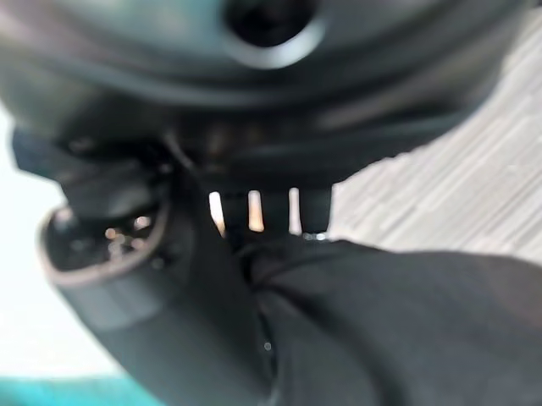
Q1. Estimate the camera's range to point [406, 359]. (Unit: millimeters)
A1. about 81 mm

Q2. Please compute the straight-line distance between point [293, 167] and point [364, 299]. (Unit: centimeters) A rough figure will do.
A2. about 6 cm

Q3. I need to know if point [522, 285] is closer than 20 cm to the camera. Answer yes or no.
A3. yes

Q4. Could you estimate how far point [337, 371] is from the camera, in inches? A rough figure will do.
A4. about 3 in

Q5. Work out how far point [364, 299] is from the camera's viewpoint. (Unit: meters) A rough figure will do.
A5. about 0.09 m

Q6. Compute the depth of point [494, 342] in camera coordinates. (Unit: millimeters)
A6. about 86 mm

